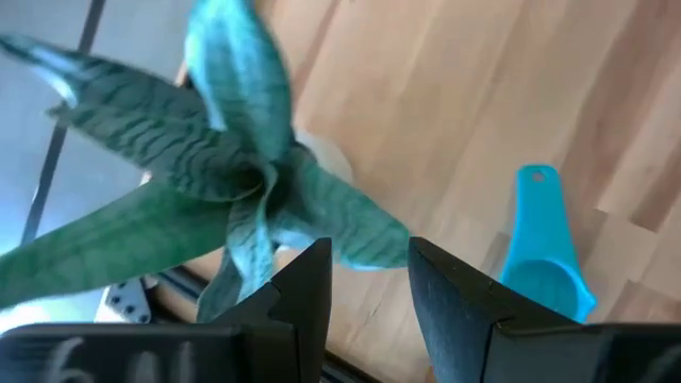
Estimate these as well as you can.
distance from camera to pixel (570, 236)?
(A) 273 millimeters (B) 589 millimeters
(A)
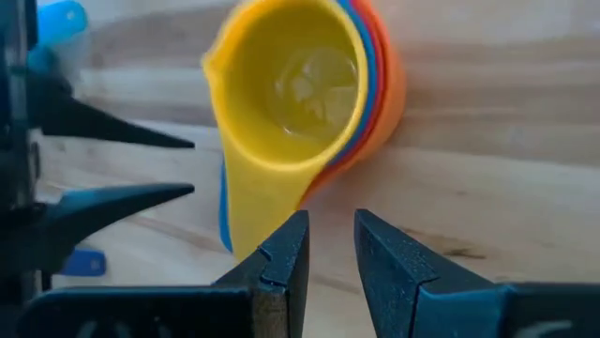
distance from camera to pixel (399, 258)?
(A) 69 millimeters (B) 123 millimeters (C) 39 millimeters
(A)
